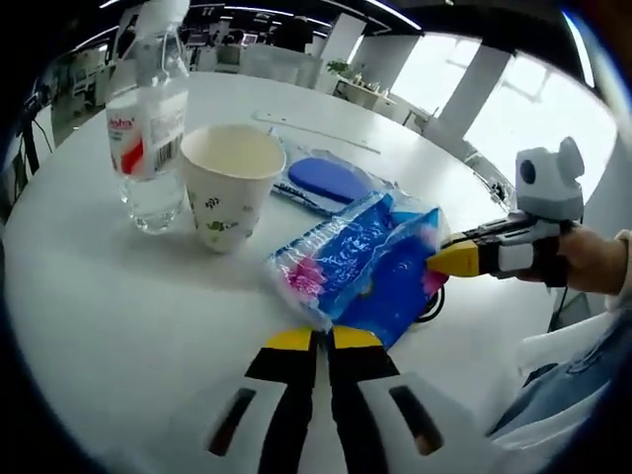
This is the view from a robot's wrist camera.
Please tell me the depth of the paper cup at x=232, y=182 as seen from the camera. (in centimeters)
Close to 10.0 centimeters.
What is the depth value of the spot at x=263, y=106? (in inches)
Around 16.5 inches.
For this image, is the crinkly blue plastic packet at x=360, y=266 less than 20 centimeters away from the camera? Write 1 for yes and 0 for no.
1
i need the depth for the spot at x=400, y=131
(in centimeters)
I'd estimate 80.0 centimeters.
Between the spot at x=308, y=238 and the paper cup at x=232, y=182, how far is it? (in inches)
That's roughly 2.8 inches.
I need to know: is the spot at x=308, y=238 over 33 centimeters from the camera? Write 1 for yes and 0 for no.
0
